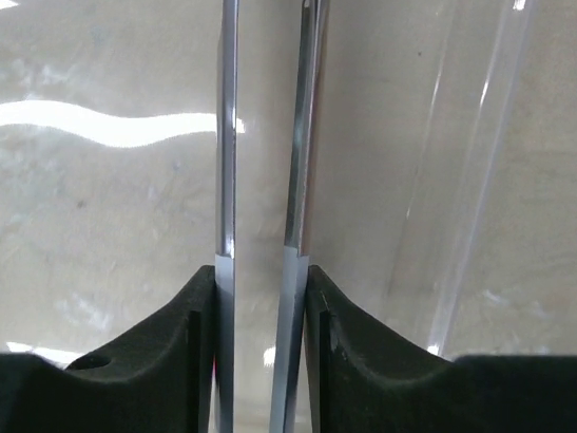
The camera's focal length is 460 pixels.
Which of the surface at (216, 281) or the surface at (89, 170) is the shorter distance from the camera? the surface at (216, 281)
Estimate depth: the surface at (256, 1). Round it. around 6 inches
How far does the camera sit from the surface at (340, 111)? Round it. around 6 inches
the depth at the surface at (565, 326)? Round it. around 7 inches
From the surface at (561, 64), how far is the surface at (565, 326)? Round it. around 4 inches
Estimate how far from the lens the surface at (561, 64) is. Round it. around 6 inches
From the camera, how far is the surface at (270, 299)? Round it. around 7 inches
